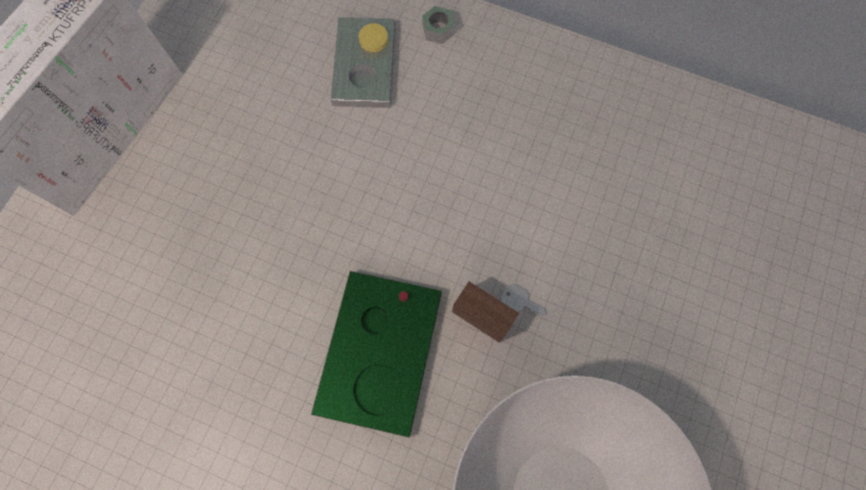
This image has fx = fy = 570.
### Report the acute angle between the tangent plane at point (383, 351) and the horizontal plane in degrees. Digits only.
0

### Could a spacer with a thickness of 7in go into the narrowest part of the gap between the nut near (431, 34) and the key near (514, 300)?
yes

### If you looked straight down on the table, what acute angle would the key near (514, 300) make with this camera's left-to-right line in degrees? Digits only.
29

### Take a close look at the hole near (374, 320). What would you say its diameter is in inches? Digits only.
1

